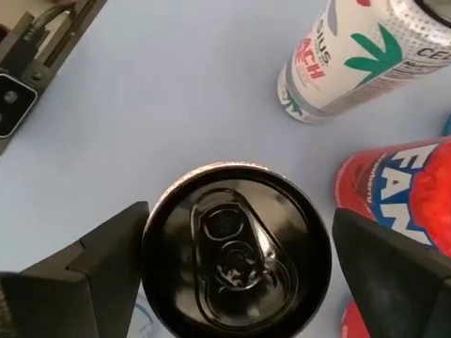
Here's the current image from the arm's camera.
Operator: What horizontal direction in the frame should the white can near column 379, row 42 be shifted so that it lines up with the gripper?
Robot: left
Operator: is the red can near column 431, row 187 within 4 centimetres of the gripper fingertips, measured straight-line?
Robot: no
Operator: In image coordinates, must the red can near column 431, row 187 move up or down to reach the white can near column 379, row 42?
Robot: up
